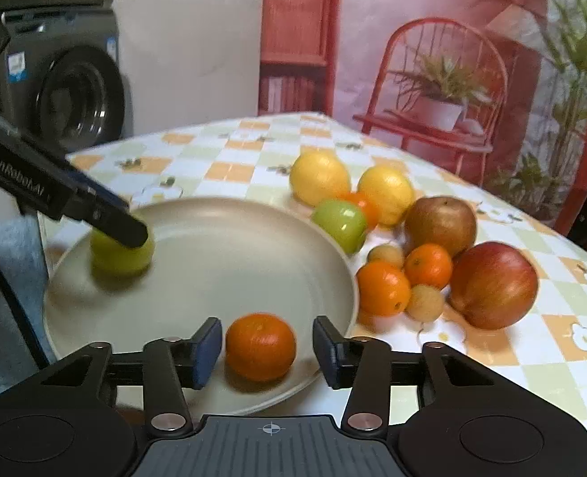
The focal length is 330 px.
The washing machine at x=73, y=85 has a depth from the camera of 37.6 in.
From the viewpoint of this photo, the green apple at x=122, y=253 is 7.7 in away.
The green apple at x=122, y=253 and the washing machine at x=73, y=85 sit about 47.0 in from each other.
Of the two, the plate at x=238, y=255 and the spot at x=214, y=334, the farther is the plate at x=238, y=255.
